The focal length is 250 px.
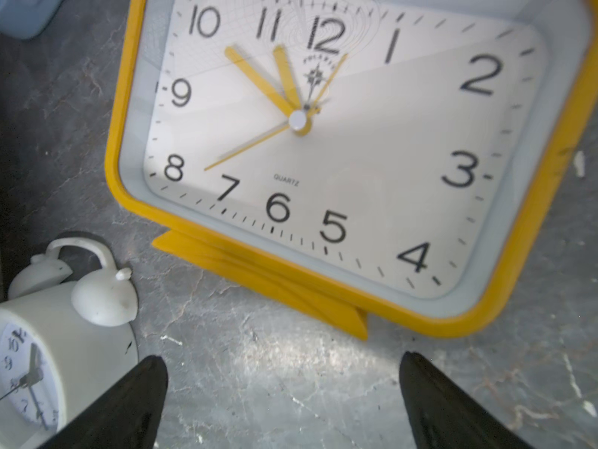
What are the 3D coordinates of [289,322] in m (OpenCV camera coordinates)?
(-0.006, 0.047, 0.130)

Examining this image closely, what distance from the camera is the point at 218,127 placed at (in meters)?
0.12

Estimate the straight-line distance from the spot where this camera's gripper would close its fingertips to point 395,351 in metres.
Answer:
0.06

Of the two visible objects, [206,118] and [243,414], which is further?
[243,414]

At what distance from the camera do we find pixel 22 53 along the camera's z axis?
154 millimetres

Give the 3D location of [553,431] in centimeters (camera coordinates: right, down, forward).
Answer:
(10.3, 7.9, 11.0)

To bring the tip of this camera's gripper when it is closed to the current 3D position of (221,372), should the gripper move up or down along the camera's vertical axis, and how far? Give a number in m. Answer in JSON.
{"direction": "down", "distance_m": 0.028}

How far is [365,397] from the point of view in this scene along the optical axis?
4.90 inches

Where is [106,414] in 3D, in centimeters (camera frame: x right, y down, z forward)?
(-5.1, 4.7, 6.3)

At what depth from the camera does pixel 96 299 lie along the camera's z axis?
0.437 ft

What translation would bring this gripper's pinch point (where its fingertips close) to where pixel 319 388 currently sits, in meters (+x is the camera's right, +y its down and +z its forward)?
(0.016, 0.028, 0.034)

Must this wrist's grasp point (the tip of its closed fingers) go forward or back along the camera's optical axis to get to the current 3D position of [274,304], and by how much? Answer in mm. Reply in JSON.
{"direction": "forward", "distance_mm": 36}

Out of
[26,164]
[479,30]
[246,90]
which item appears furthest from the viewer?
[26,164]

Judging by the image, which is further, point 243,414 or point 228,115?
point 243,414

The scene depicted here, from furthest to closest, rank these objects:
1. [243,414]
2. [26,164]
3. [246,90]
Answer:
[26,164] > [243,414] > [246,90]

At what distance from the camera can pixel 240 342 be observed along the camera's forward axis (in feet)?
0.45

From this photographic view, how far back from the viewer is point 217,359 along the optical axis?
140 mm

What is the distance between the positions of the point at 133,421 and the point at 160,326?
3.09 inches

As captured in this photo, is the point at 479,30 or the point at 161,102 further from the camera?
the point at 161,102

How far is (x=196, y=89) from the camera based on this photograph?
11.8 cm

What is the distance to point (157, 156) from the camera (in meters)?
0.12

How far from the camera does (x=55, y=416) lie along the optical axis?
12.9cm

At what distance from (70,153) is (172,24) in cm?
10.5

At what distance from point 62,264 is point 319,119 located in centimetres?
18.5

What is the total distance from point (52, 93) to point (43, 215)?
0.08 metres

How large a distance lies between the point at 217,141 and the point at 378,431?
0.15 metres

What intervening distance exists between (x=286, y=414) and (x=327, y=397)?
0.03 metres
